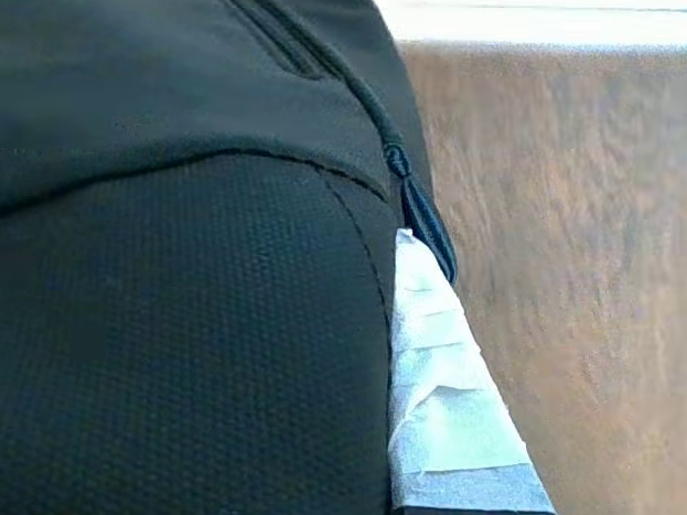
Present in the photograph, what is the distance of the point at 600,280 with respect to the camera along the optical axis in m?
0.940

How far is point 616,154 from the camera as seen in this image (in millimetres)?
938

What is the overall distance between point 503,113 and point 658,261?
0.312 metres

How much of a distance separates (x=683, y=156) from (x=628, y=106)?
0.115 metres

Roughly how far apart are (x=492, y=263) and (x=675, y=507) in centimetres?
46.9

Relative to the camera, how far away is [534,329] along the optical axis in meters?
0.900

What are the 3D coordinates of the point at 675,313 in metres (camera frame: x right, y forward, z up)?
(0.446, 0.999, -0.077)

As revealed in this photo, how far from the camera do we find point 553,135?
0.894 metres

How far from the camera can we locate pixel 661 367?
0.994 m

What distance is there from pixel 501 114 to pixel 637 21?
0.183m

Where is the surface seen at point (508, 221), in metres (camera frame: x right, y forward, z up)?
(0.196, 0.875, 0.042)

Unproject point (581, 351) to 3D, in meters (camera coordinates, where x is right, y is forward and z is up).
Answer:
(0.302, 0.934, -0.121)

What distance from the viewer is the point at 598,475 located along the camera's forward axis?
37.71 inches

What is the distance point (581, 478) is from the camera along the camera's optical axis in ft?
3.103

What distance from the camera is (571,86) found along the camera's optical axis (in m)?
0.902

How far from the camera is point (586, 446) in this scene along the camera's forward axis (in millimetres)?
947
